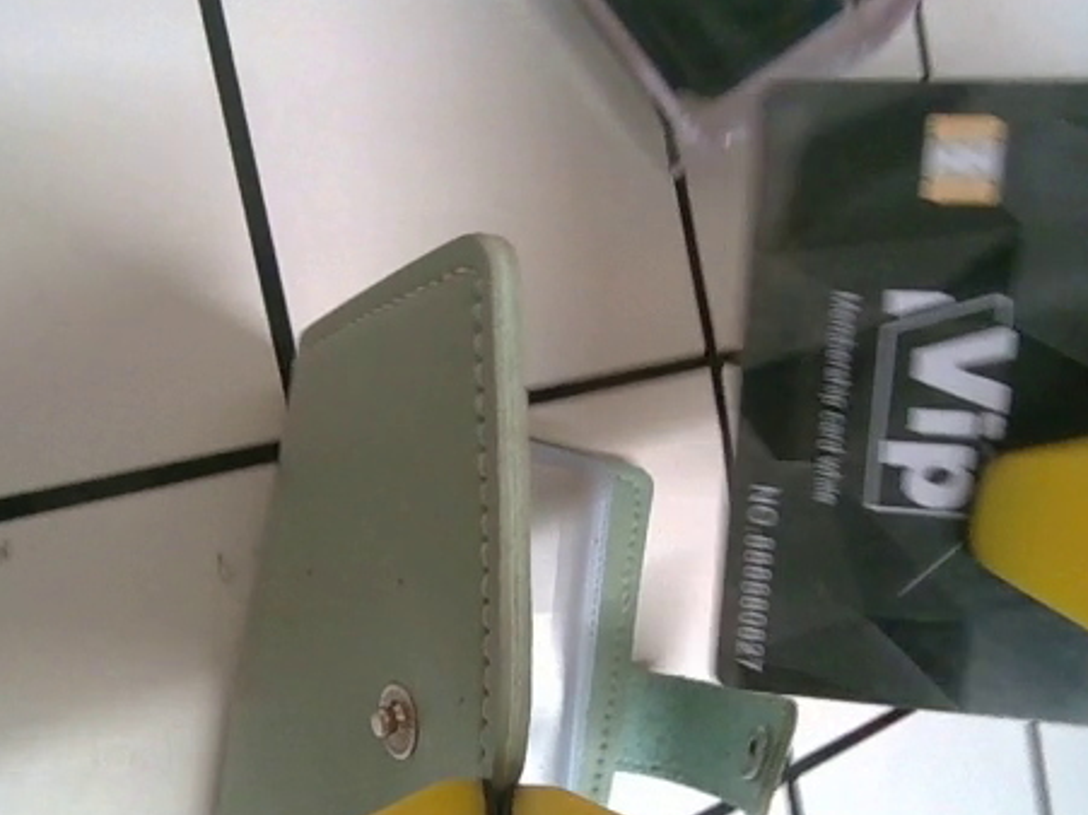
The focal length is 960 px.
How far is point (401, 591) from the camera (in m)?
0.107
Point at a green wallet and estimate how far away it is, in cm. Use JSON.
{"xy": [382, 681], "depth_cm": 11.0}
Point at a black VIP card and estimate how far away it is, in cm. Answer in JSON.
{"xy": [961, 254], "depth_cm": 12.5}
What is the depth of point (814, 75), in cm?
19.5
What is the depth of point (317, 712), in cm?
12.5
